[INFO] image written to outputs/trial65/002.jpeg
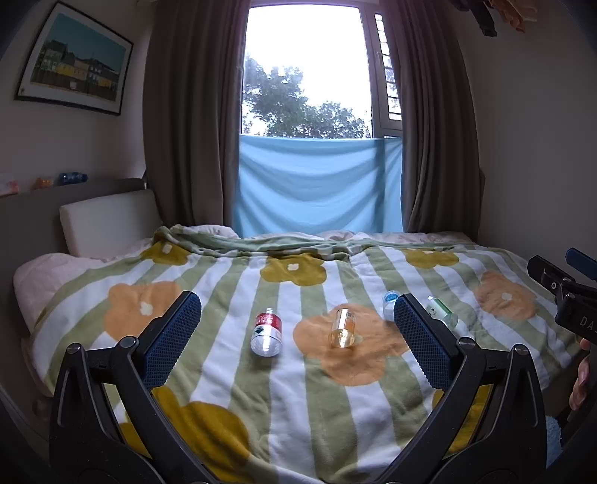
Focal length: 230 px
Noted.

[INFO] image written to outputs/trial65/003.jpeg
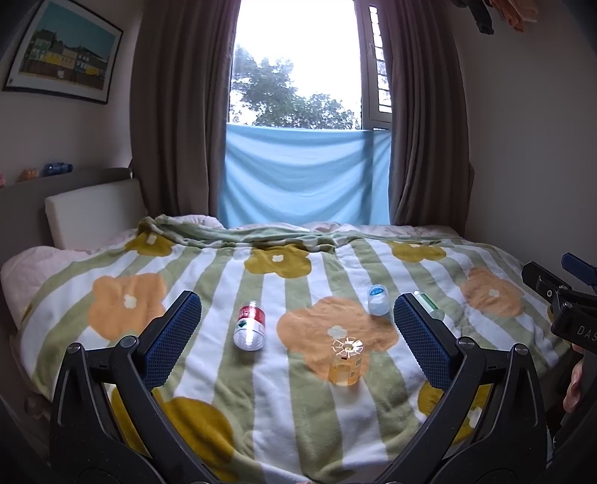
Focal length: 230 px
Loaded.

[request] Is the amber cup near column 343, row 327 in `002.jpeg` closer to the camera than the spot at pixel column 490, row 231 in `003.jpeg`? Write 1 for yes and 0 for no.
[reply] 1
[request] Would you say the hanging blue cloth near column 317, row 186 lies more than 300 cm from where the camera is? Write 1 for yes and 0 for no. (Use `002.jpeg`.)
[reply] 0
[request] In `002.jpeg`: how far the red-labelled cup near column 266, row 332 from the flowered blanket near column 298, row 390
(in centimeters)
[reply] 14.0
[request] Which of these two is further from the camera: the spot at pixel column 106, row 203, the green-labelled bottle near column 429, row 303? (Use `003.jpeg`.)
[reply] spot at pixel column 106, row 203
